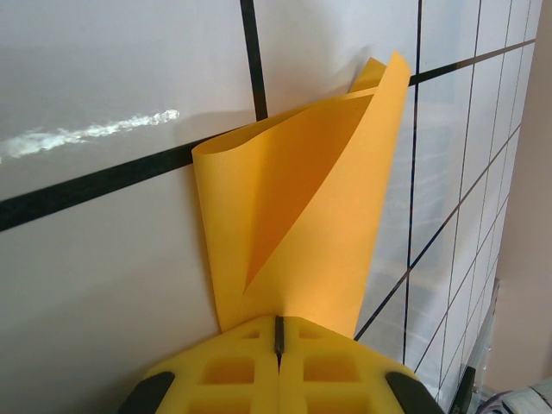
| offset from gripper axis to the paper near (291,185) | 0.3 cm right; 4.1 cm up |
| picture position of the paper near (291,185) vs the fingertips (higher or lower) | higher |
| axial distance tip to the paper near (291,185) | 0.7 cm |
